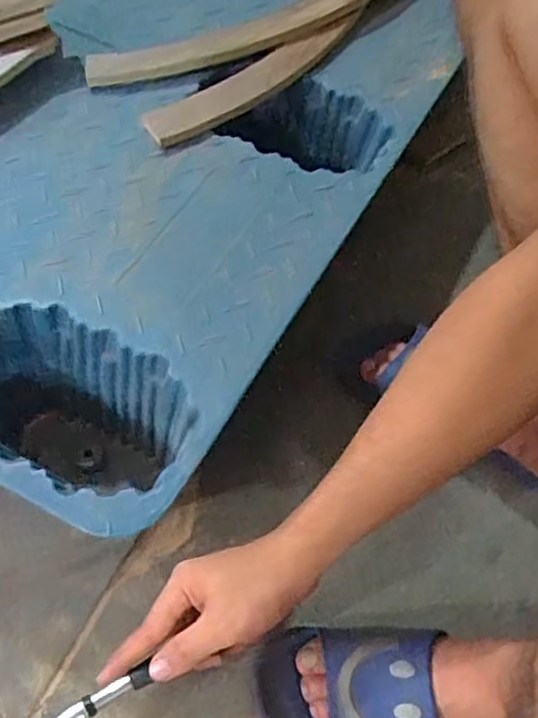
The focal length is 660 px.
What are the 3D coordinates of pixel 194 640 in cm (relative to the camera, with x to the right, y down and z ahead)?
(-5.4, 20.5, 47.6)

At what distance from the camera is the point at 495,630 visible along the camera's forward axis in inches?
23.05

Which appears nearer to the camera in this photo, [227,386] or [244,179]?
[227,386]

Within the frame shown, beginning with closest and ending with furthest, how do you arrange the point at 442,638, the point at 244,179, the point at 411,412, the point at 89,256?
the point at 411,412 → the point at 442,638 → the point at 89,256 → the point at 244,179

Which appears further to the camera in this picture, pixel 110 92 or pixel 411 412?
pixel 110 92

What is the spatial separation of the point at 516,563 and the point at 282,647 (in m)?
0.237

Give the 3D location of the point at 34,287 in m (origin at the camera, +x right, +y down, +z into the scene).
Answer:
(-0.212, -0.064, 0.602)

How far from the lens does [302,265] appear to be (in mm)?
641

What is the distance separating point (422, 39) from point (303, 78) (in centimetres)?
17.9

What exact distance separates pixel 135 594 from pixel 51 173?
0.421m

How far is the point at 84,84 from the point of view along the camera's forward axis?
2.532 feet

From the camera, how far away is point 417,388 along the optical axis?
0.453 metres

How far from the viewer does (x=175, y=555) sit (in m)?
0.614

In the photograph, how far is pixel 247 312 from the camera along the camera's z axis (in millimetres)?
605

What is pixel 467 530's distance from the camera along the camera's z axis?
647 millimetres

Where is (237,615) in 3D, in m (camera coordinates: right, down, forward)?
(-0.022, 0.183, 0.468)

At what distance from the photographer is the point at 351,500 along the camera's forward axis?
47.2 cm

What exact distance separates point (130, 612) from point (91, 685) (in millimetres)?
66

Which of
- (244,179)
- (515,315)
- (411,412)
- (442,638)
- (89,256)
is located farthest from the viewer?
(244,179)

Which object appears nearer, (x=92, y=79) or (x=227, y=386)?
(x=227, y=386)

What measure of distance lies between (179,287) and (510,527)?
0.394 m

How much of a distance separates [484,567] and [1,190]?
23.41 inches

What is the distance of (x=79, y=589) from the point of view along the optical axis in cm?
59.7
